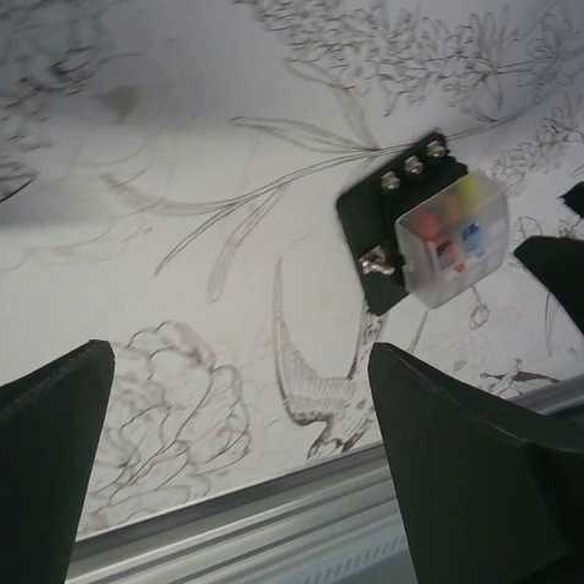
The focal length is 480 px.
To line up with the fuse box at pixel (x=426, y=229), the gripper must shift right.
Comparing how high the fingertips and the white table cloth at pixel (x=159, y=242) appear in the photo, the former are lower.
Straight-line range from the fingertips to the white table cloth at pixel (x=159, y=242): 7.4 cm.
